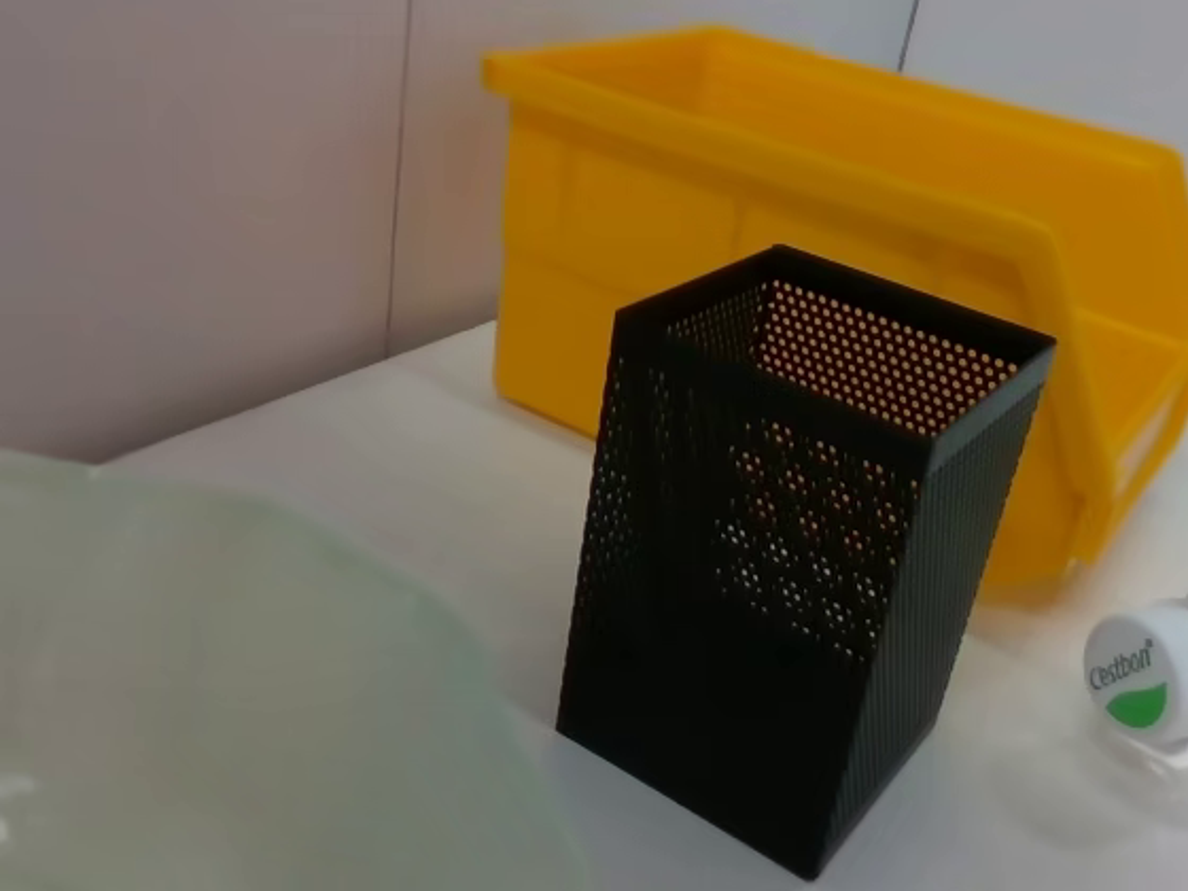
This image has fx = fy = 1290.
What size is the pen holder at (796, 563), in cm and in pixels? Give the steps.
Physical span ≈ 12.8 cm
Edges: (681, 805), (856, 271)
Apparent span = √((856 - 681)² + (805 - 271)²) = 562 px
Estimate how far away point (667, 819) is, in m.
0.287
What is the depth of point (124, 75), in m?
0.355
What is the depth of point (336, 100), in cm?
41.8
